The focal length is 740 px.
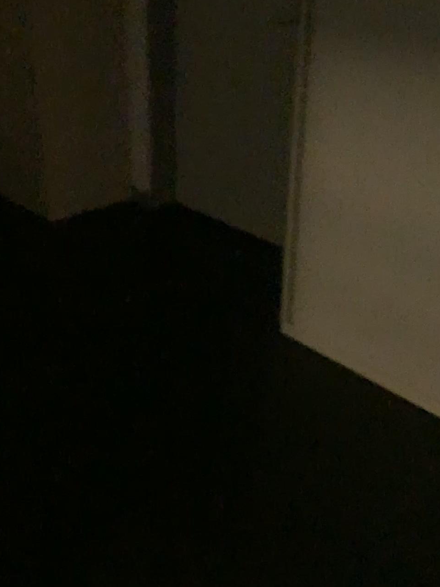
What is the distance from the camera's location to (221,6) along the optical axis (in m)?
3.22

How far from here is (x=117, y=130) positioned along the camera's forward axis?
3.75m

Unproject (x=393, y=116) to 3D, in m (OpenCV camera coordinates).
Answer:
(0.49, -0.50, 2.10)

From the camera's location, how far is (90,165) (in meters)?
3.73

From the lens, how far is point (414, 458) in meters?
2.16

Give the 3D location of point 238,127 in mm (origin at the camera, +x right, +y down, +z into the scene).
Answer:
(85, -760, 3382)

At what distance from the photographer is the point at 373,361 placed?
246cm

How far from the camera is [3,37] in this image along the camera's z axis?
135 inches

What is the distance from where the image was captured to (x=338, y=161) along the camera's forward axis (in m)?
2.31

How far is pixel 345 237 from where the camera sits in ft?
7.86

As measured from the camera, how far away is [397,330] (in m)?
2.35

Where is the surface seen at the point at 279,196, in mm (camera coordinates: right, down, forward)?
(270, -438, 3346)
